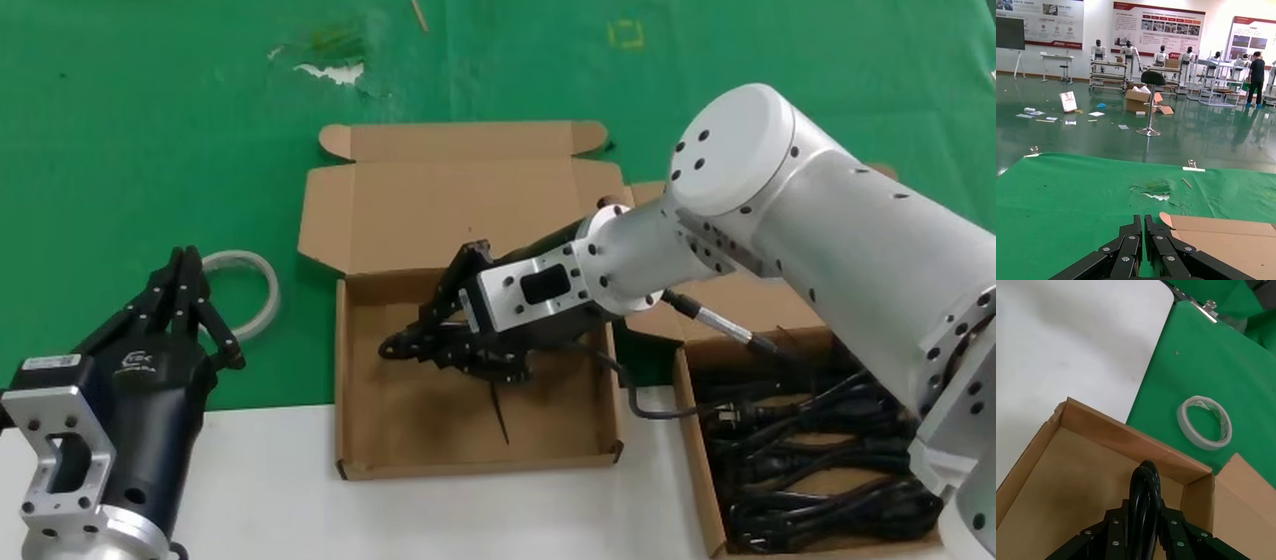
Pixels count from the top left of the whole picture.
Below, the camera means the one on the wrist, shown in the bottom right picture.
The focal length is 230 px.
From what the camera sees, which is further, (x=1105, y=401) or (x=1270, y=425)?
(x=1270, y=425)

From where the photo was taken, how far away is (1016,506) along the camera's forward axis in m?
0.208

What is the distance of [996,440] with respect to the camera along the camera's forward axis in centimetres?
22.9

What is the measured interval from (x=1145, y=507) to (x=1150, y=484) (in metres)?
0.014

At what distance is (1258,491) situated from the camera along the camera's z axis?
0.302m

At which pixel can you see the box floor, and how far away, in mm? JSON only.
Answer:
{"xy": [1054, 496], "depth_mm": 225}

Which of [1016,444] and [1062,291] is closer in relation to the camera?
[1016,444]

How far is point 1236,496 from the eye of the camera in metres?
0.269

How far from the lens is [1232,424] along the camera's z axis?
1.293 ft

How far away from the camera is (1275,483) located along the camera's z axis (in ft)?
1.212

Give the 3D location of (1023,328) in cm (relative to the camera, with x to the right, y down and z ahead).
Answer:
(-15.6, -12.6, 31.0)

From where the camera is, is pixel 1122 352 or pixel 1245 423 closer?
pixel 1122 352

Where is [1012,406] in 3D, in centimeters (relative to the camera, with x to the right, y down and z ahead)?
(-13.9, -1.5, 25.3)

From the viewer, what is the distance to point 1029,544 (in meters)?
0.198

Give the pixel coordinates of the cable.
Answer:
(1144, 481)

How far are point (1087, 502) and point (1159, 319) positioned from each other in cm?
37.5

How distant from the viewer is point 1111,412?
11.98 inches

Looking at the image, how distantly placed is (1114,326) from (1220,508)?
0.321m

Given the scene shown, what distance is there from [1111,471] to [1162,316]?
1.140 ft
